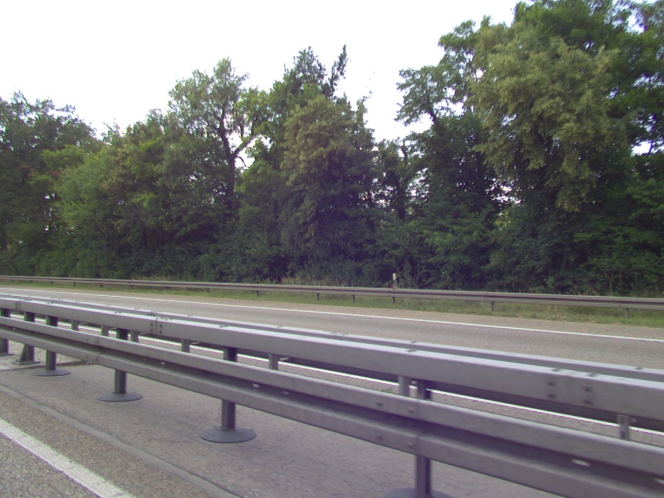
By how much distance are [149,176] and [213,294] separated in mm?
10588

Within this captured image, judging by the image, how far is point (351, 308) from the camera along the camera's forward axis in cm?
2047

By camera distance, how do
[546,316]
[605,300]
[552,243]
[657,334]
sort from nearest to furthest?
[657,334], [605,300], [546,316], [552,243]

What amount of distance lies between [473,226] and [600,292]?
5508mm

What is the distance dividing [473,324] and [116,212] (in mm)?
28198

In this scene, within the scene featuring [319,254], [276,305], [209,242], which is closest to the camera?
[276,305]

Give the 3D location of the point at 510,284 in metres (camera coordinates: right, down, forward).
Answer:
(6.77, 1.30, 19.61)

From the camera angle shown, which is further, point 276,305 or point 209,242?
point 209,242

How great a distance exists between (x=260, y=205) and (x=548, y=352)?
19793mm

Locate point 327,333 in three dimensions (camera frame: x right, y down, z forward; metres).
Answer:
(-0.13, 2.16, 13.58)

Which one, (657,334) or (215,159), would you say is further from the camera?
(215,159)

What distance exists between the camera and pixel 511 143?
1806 centimetres

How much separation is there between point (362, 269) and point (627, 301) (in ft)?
38.6

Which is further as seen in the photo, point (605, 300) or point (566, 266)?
point (566, 266)

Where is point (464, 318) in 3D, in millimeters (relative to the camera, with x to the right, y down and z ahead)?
(4328, 2215, 16823)

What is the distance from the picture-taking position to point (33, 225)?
49.5 metres

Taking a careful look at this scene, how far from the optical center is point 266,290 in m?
24.5

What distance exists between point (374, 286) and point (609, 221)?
9951mm

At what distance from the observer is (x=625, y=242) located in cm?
1755

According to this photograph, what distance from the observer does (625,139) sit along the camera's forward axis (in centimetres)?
1686

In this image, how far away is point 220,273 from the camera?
31.1 m

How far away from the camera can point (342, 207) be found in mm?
24622

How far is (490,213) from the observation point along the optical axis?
24289mm
